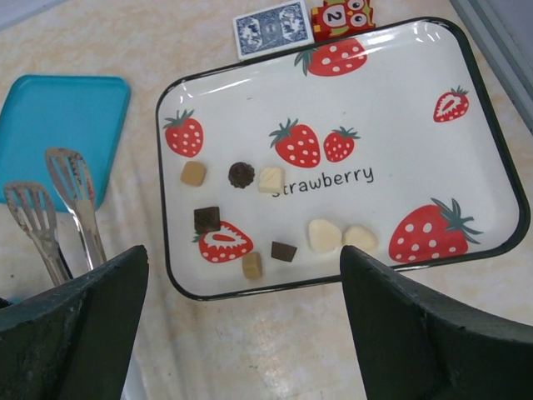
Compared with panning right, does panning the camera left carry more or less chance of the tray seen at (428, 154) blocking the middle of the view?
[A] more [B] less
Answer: [B] less
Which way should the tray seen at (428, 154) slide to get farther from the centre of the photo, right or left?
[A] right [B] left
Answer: [A] right
